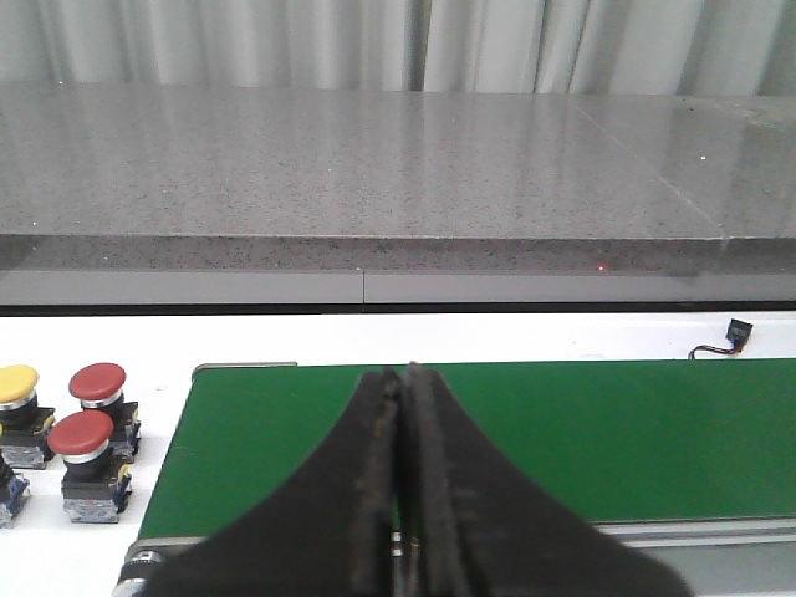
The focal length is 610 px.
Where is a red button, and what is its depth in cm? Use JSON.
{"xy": [101, 379], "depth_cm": 44.4}
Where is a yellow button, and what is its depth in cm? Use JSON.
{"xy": [18, 378], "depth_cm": 44.2}
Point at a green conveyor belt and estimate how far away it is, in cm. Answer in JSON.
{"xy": [644, 440], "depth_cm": 41.1}
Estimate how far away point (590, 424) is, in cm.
42.3
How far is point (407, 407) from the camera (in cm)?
10.5
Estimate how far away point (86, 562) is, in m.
0.40
